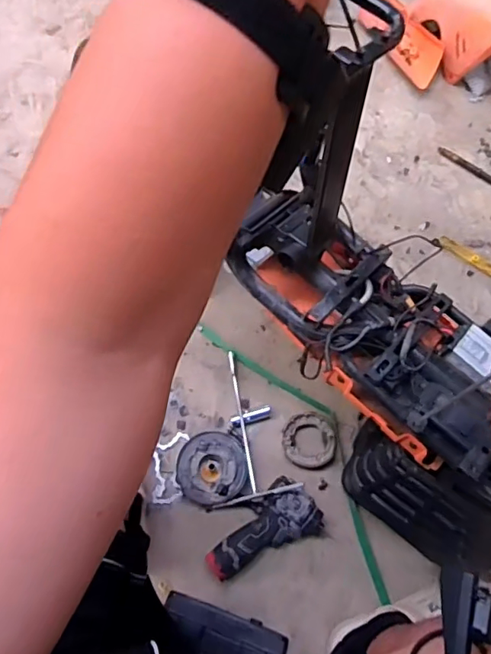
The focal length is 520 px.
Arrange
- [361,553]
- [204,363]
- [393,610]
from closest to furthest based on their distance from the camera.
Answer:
[393,610]
[361,553]
[204,363]

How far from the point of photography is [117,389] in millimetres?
189

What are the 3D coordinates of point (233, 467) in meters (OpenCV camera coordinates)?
(-0.022, 0.263, 0.979)

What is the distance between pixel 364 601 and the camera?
0.937 m

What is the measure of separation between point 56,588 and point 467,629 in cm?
38.0

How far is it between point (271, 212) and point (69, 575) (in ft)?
2.443

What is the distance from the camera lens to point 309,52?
0.204 meters

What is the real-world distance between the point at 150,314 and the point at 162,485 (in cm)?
84.9

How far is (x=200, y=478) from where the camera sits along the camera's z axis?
0.969m

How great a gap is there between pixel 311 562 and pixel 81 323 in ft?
2.955

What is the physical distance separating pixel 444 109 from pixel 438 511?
1108 mm

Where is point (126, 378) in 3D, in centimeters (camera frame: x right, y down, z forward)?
(-4.3, 1.9, 19.1)

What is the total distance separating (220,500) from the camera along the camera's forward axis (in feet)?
3.129

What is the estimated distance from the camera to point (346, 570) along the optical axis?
3.123 feet

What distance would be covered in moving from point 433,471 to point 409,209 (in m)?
0.717

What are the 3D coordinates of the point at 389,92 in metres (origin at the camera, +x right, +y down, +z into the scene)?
(0.401, -0.650, 1.453)

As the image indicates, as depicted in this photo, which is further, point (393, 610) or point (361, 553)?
point (361, 553)

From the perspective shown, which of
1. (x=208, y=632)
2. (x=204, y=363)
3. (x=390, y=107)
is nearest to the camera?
(x=208, y=632)

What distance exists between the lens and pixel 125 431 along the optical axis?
0.195m

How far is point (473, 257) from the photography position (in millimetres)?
1216

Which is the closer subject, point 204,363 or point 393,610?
point 393,610

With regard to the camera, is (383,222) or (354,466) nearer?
(354,466)

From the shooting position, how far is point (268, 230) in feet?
2.798
